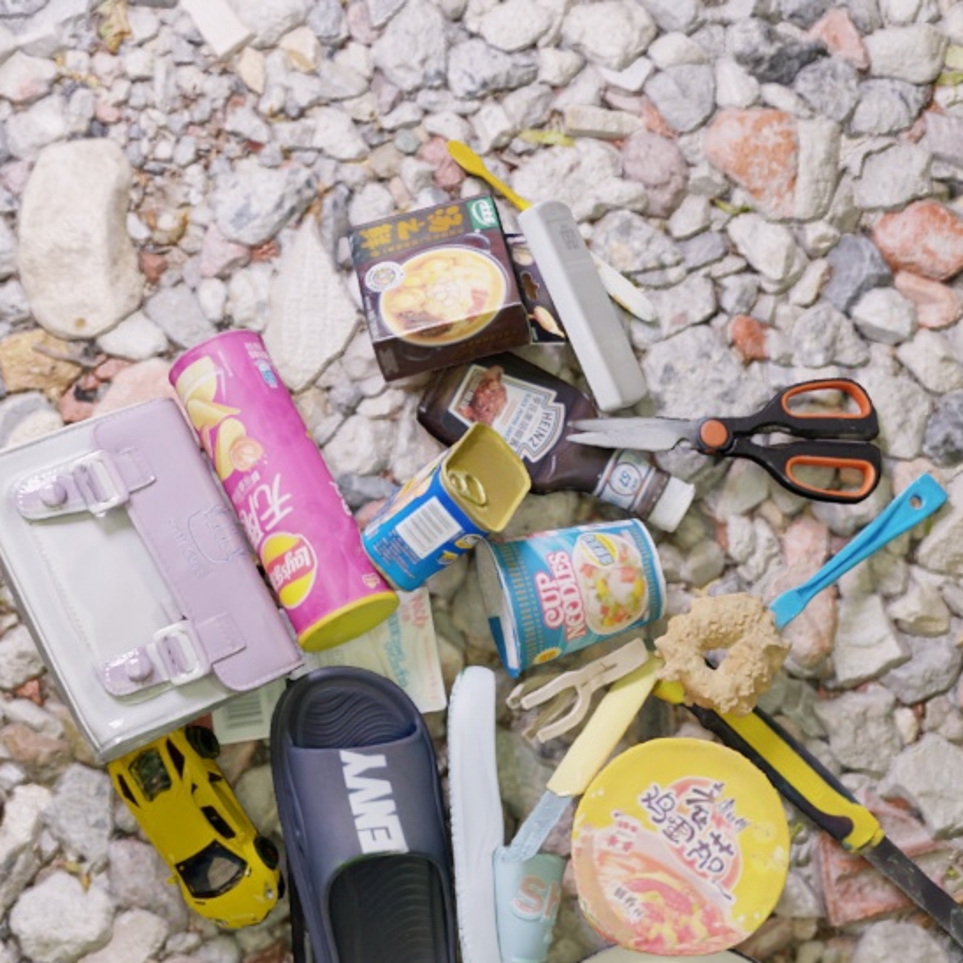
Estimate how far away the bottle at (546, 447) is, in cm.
110.8
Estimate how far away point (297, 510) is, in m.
1.027
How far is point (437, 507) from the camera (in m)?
1.024
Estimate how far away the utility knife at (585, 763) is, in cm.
104.8
